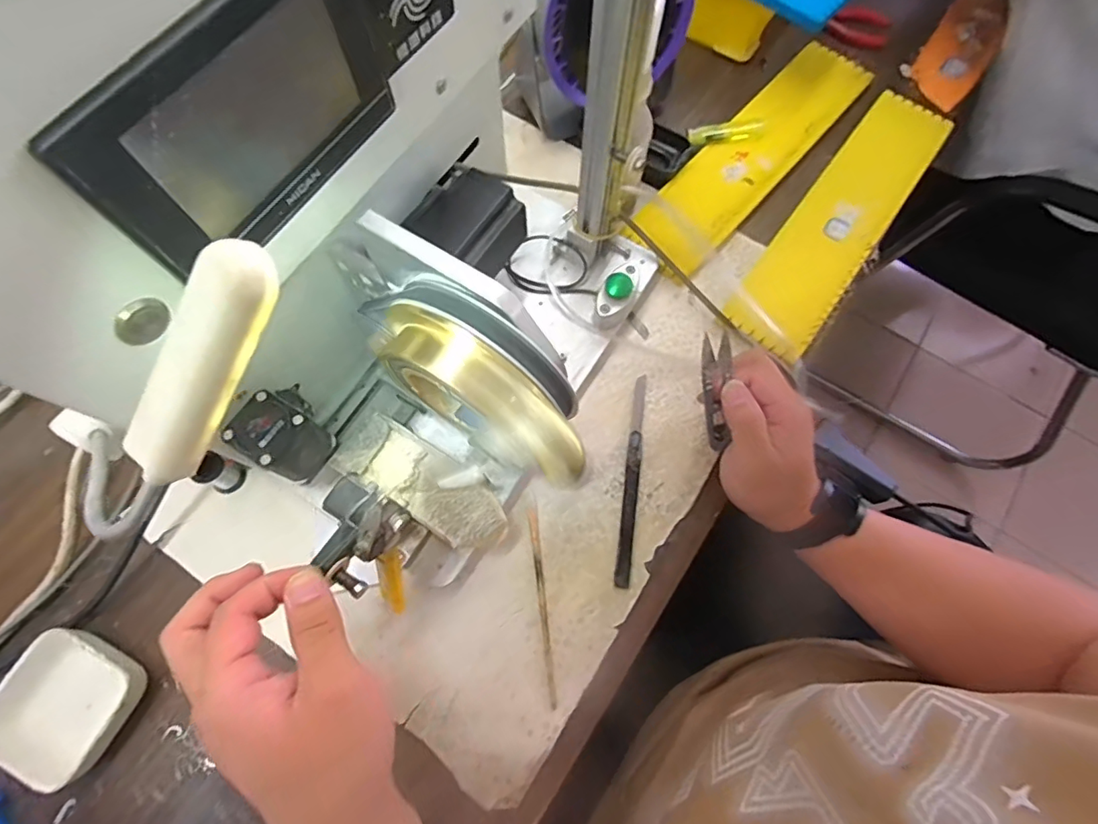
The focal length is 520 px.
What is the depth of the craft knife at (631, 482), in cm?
43.7
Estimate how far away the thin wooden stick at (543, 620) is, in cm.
40.5
